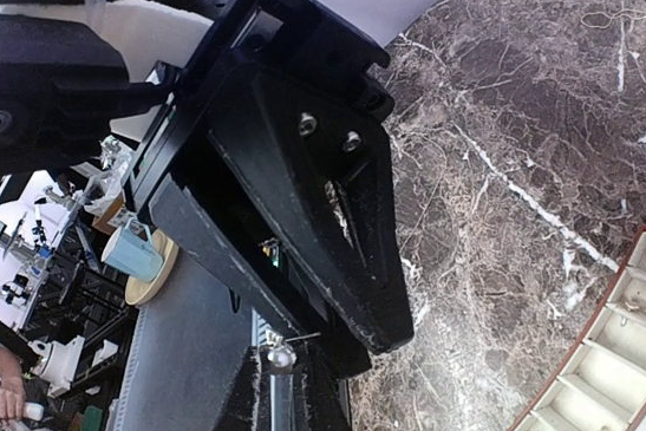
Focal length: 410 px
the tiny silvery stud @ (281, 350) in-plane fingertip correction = Right by 0.000m; up by 0.010m.
